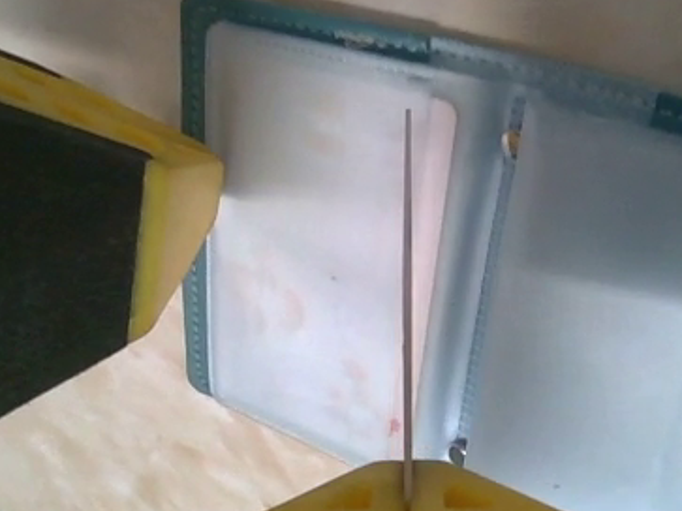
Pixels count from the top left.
What's the difference between how far the surface at [151, 412] is and how far the surface at [427, 183] is from the camera? -> Around 88 millimeters, I think.
Distance of the surface at [425, 166] from the lens? -> That's 137 millimeters.
Check whether the surface at [434, 359] lies at a greater depth than the surface at [23, 218]. Return a boolean. -> True
Which of these is closer to the viewer: the surface at [224, 312] or the surface at [12, 222]? -> The surface at [12, 222].
Distance, the surface at [23, 218] to the surface at [427, 183]? -> My estimate is 68 millimeters.
